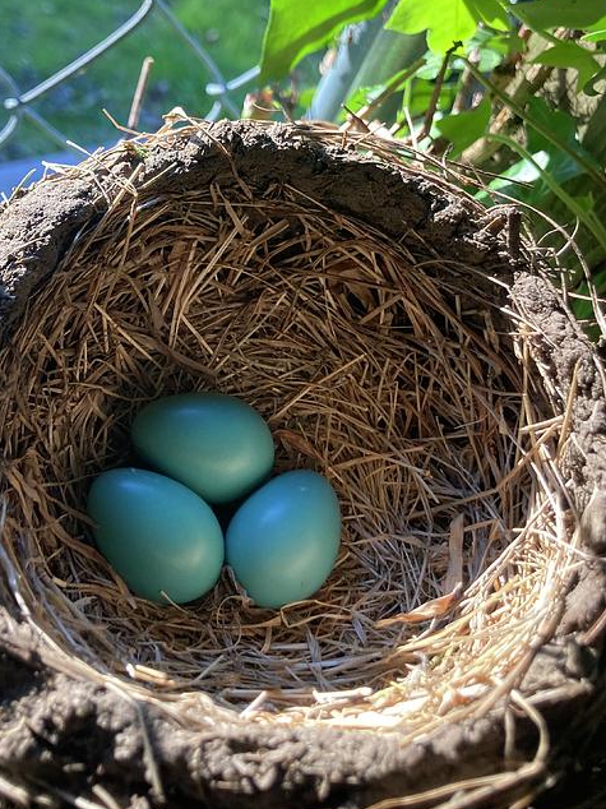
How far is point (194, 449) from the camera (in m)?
0.168
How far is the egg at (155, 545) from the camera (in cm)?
15.7
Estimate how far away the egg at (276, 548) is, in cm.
16.2
